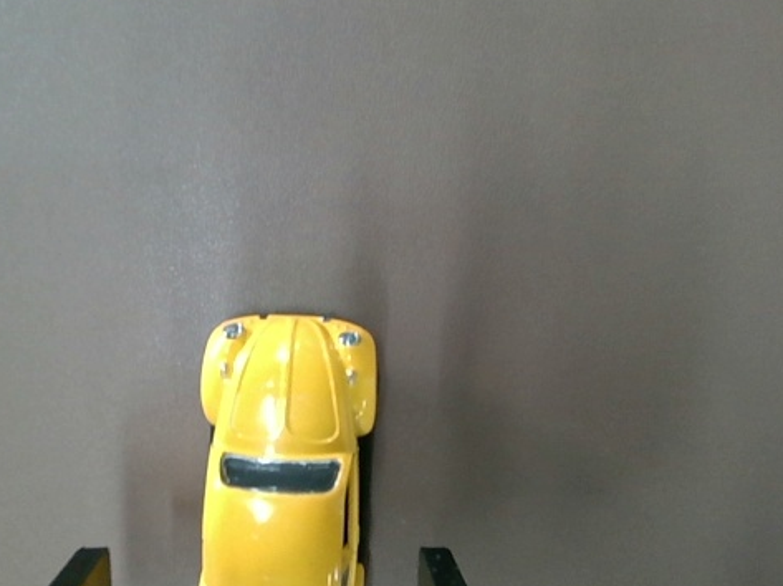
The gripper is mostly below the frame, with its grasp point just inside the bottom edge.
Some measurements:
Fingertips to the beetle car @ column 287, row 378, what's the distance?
0.050m
